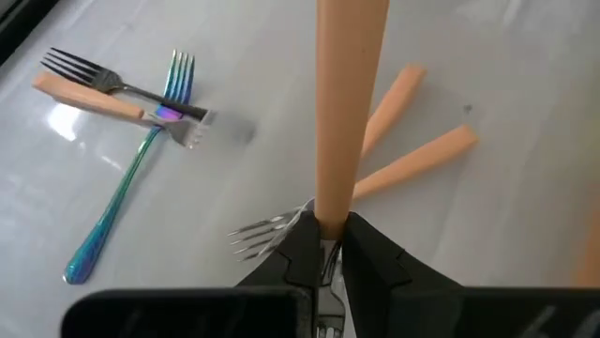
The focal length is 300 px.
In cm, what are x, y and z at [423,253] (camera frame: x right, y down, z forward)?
(8.9, 6.0, 22.3)

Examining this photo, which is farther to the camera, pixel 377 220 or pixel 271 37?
pixel 271 37

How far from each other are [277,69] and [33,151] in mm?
233

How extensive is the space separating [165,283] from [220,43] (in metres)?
0.219

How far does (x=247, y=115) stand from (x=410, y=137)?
0.140m

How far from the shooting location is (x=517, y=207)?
0.228 m

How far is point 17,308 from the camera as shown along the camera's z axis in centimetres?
23.1

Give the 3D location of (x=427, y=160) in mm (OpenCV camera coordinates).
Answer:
(96, -9, 233)

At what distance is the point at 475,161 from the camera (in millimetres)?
241

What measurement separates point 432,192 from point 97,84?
1.022 feet

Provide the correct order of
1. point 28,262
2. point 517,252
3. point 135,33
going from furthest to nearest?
point 135,33 → point 28,262 → point 517,252

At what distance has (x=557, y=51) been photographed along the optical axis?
10.51 inches

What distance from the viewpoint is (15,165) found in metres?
0.268

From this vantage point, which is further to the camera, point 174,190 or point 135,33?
point 135,33

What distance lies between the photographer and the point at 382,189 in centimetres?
23.2

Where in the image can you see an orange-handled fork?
(342, 104)

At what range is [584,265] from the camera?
21.3cm

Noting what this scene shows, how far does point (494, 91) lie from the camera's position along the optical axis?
0.849 feet
